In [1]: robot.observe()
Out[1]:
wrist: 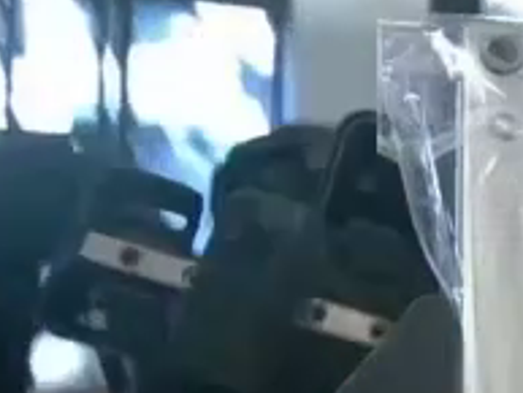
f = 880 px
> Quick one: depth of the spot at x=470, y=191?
around 118 mm
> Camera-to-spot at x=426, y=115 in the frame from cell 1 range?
around 130 mm
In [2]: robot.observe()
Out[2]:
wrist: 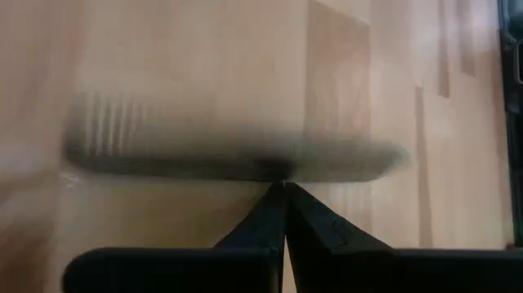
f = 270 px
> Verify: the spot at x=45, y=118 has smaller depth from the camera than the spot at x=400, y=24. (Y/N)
Y
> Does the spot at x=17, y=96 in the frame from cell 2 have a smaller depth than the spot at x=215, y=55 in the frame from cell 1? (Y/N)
Y
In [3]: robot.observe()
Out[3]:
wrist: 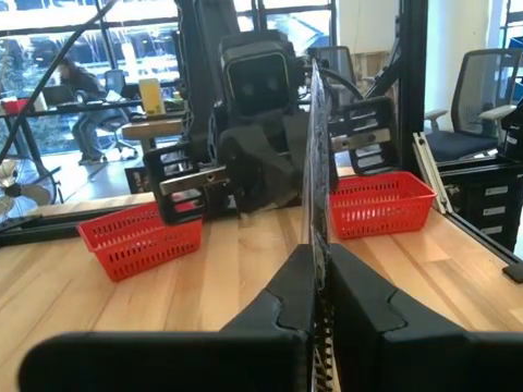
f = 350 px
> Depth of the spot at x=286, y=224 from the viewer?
around 571 mm
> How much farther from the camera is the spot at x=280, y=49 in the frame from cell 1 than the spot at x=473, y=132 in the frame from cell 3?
1964 mm
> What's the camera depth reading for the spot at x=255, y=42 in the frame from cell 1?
around 4395 mm
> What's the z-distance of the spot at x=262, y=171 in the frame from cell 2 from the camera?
around 111 mm
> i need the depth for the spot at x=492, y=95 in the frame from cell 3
around 2432 mm
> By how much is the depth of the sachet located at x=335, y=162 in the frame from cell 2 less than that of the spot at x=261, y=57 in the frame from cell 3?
123 mm
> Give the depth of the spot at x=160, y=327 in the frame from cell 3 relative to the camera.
around 379 mm
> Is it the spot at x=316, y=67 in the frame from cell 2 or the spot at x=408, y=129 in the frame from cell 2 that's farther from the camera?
the spot at x=408, y=129 in the frame from cell 2
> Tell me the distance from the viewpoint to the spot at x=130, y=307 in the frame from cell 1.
around 288 mm
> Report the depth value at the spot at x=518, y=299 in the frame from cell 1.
around 112 mm
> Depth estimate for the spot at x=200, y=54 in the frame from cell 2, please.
around 101 mm
